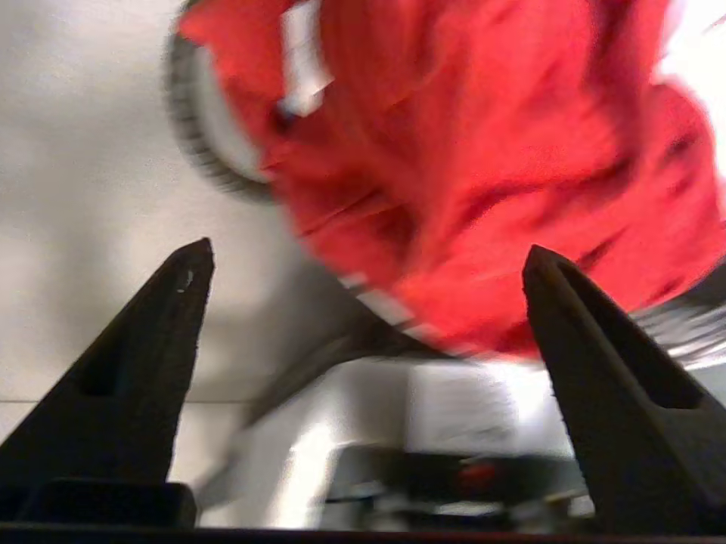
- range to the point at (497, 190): 221 millimetres.
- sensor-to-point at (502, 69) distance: 196 millimetres.
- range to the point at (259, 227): 644 millimetres.
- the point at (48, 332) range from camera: 719 millimetres.
